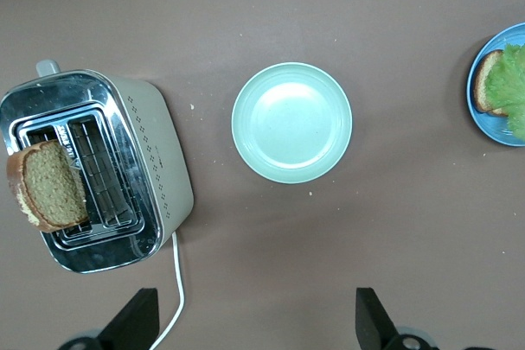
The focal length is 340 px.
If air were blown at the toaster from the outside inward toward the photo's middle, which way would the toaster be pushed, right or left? right
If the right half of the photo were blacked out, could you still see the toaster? yes
